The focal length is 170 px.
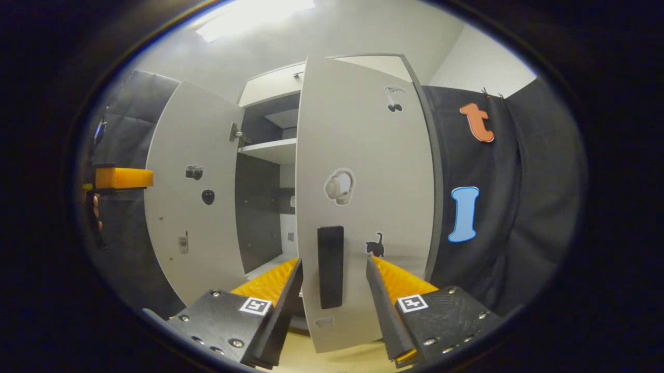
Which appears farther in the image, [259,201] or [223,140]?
[259,201]

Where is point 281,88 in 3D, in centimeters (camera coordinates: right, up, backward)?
(-14.8, 33.3, -37.5)

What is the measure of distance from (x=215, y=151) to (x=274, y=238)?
1.422 ft

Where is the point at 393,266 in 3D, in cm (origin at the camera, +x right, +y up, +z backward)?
(5.3, -7.4, -12.3)

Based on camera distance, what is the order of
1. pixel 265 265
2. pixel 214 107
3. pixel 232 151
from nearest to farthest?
pixel 214 107
pixel 232 151
pixel 265 265

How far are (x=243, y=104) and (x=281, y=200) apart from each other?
1.484 ft

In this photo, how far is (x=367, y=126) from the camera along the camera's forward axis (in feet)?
0.699

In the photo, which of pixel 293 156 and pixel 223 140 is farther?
pixel 293 156

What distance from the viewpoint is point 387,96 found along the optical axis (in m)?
0.235

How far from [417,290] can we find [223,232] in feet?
1.427

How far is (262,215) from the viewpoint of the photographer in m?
0.540

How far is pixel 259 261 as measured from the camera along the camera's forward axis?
0.495 metres

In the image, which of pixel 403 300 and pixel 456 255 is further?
pixel 456 255

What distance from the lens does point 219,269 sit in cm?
30.3

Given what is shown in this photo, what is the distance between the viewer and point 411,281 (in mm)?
94

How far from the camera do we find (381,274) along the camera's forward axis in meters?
0.112

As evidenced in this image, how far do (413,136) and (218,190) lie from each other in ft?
1.474

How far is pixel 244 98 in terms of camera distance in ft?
1.322

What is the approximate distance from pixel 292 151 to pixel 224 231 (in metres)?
0.320

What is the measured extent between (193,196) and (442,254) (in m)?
1.033

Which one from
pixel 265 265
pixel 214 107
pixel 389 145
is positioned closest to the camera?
pixel 389 145

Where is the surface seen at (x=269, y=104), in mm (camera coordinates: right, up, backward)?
(-193, 296, -414)

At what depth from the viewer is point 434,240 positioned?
10.10 inches
